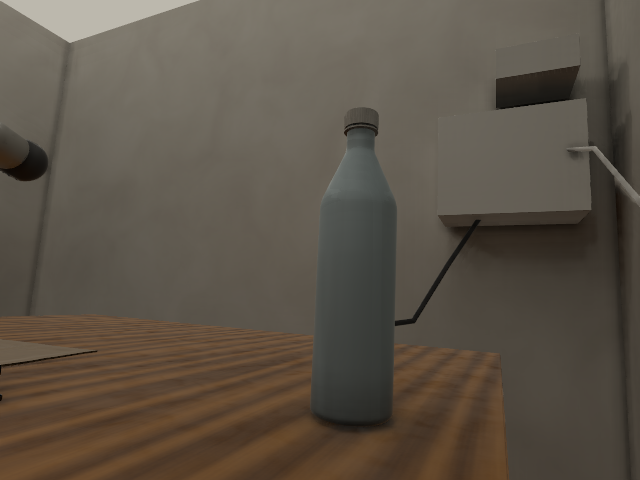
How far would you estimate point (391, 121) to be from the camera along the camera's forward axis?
5.047 ft

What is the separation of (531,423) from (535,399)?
73 millimetres

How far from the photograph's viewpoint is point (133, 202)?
6.755 ft

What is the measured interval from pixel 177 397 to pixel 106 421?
7.8cm

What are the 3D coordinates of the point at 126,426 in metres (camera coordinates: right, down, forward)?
(-0.138, 0.133, 0.281)

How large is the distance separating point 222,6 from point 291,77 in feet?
2.09

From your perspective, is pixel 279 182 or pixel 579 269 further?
pixel 279 182

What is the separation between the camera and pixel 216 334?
885 mm

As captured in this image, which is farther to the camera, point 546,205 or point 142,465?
point 546,205

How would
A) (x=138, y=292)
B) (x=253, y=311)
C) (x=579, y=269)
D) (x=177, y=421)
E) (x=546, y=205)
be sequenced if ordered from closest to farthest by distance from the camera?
(x=177, y=421)
(x=546, y=205)
(x=579, y=269)
(x=253, y=311)
(x=138, y=292)

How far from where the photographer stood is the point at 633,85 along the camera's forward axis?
103.7cm

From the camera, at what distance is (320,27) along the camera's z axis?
1740mm

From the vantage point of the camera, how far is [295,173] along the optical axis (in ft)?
5.52

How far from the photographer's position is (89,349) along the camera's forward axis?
1.970 ft

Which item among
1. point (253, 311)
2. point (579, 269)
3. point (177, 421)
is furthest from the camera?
point (253, 311)

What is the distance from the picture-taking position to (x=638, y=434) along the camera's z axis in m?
1.03

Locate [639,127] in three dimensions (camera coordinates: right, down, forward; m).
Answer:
(0.810, -0.285, 0.998)

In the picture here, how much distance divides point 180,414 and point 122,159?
2147 mm

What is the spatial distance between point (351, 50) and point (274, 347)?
1.38 metres

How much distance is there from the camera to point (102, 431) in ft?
0.88

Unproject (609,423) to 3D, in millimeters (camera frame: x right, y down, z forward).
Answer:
(832, 527, 1130)

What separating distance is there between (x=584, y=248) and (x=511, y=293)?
0.25m

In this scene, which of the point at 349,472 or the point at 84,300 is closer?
the point at 349,472
